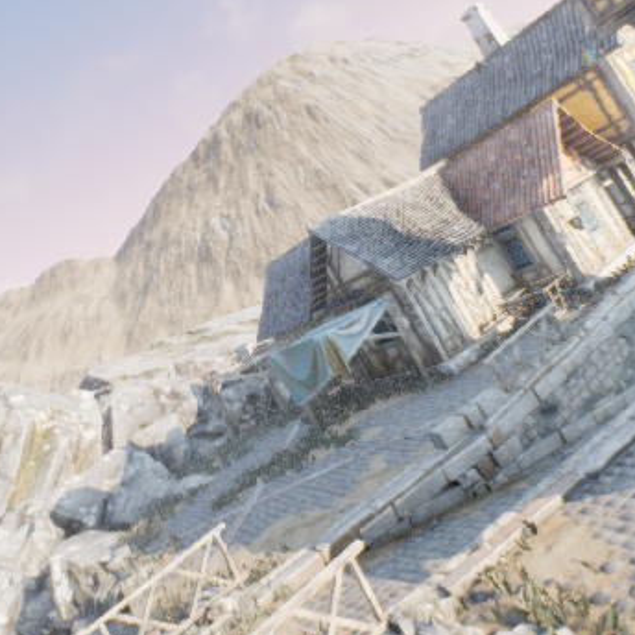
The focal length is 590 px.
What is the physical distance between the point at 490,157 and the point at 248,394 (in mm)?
15595

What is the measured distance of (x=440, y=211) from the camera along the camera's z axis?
23351 millimetres

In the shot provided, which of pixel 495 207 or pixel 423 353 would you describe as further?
pixel 495 207

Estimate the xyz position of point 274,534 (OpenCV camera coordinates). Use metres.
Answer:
(-1.14, 4.87, 14.29)

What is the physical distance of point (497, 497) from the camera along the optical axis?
13.1 meters

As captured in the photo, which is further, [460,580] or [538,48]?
[538,48]

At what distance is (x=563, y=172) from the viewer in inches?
803

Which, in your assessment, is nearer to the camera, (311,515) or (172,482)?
(311,515)

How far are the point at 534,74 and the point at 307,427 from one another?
56.2ft

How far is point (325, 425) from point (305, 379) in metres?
2.37

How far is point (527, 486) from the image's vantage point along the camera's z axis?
13.3m

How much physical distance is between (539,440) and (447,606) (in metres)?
7.45

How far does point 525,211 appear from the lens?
836 inches

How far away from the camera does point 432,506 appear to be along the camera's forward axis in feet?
43.3

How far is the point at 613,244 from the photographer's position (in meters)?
23.0

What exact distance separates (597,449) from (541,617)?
398 cm

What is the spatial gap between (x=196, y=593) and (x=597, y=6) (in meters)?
16.1

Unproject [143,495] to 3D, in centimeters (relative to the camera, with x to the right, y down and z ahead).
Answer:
(-670, 656, 2237)

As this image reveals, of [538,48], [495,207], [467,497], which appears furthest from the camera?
[538,48]

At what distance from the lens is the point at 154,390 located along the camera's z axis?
103ft

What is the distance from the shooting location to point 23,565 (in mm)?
21025

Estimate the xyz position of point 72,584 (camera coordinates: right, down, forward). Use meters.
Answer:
(-7.41, 7.85, 17.76)

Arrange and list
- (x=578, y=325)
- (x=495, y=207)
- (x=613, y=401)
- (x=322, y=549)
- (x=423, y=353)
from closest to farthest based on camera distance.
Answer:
(x=322, y=549) → (x=613, y=401) → (x=578, y=325) → (x=423, y=353) → (x=495, y=207)
